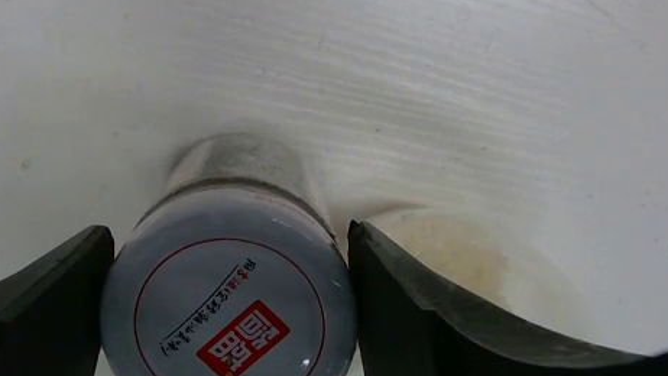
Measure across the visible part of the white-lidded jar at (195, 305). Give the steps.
Actual size: about 5.6 cm
Edge pixels: (103, 345), (335, 247)
Size in pixels = sqrt((335 - 103)^2 + (345 - 247)^2) = 252 px
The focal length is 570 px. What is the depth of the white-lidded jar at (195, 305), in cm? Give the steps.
Depth = focal length * actual size / size in pixels = 570 * 5.6 / 252 = 12.7 cm
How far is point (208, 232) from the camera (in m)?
0.121
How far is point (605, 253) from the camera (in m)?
0.230
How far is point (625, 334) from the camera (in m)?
0.238
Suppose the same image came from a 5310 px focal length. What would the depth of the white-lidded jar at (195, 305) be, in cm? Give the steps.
Depth = focal length * actual size / size in pixels = 5310 * 5.6 / 252 = 118.0 cm
